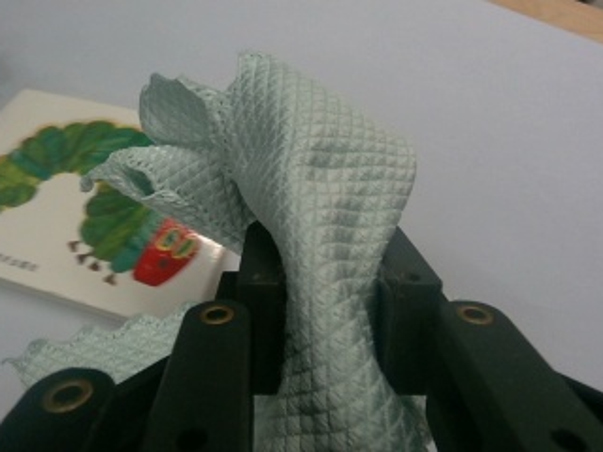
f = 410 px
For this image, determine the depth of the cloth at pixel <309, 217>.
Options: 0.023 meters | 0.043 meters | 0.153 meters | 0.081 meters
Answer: 0.081 meters
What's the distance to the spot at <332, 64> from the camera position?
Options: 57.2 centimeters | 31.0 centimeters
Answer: 31.0 centimeters
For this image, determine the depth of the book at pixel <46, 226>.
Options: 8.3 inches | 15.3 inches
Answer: 8.3 inches
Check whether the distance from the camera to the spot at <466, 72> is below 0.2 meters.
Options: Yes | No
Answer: No
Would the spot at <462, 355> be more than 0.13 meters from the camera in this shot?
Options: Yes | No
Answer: No
